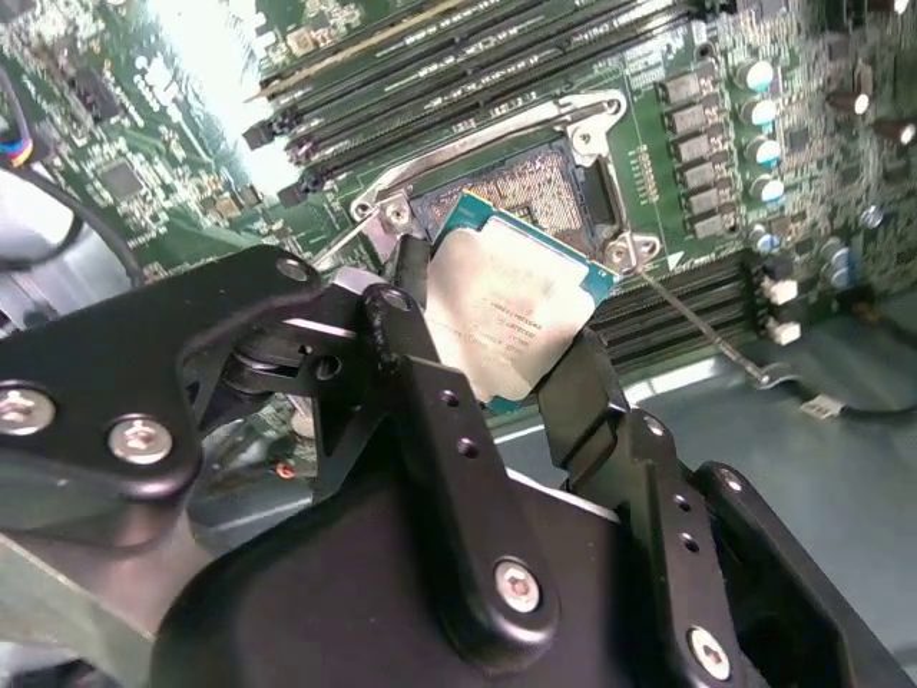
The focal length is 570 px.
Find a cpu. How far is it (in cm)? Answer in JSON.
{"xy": [509, 304], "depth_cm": 14.3}
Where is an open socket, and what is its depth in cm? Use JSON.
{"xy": [543, 185], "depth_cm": 20.3}
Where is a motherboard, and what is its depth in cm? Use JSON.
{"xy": [145, 159], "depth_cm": 19.9}
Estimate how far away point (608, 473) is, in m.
0.111
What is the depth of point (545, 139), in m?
0.197
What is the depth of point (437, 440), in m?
0.076
